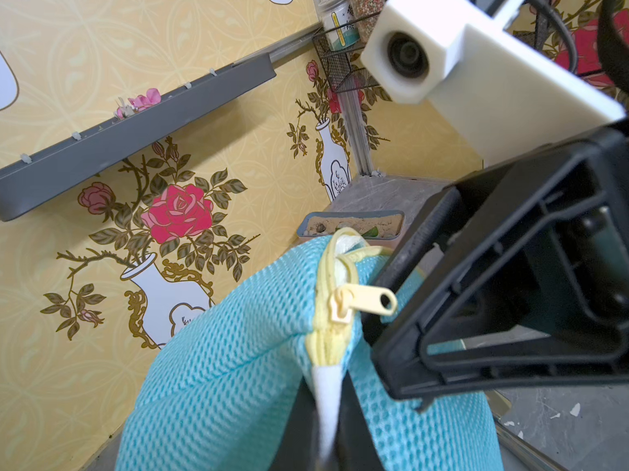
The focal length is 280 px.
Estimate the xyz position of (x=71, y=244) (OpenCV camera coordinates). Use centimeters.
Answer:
(-38.0, 1.3, 43.9)

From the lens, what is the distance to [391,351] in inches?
3.03

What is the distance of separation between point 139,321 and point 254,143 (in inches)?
16.35

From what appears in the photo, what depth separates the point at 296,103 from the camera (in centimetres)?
69.9

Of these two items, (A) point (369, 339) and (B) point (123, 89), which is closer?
(A) point (369, 339)

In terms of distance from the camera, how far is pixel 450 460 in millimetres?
90

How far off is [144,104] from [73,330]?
1.186 feet

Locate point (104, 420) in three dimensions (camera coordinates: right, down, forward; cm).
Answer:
(-38.1, 31.4, 51.8)

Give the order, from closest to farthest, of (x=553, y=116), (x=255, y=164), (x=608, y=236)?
(x=608, y=236) → (x=553, y=116) → (x=255, y=164)

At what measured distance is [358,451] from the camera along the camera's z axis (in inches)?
2.44

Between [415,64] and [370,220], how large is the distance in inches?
20.50

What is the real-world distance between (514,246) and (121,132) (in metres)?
0.395

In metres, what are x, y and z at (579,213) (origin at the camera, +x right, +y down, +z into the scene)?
(0.073, -0.006, 0.073)

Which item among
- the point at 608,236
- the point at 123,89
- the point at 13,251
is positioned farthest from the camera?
the point at 123,89

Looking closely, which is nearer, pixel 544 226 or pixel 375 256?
pixel 544 226

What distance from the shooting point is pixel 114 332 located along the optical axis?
1.655ft

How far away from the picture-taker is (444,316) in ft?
0.252

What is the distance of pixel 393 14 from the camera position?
10.1 cm

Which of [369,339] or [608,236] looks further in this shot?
[369,339]

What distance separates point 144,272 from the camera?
0.521m

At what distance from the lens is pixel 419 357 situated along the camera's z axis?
7.8cm

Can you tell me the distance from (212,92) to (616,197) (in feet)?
1.423

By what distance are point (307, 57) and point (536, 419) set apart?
0.790 metres
